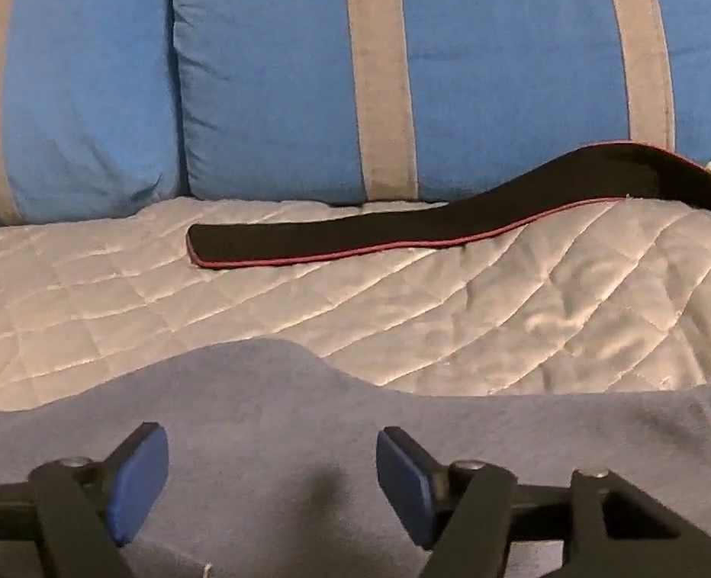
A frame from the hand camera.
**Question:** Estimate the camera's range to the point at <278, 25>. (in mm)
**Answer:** 428 millimeters

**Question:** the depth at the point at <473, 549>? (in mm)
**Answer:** 68 millimeters

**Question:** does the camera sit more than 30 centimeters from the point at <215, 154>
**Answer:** Yep

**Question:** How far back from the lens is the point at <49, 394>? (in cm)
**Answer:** 27.3 centimeters

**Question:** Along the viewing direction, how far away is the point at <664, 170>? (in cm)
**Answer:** 38.2 centimeters

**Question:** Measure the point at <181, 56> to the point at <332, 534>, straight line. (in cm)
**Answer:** 43.8 centimeters

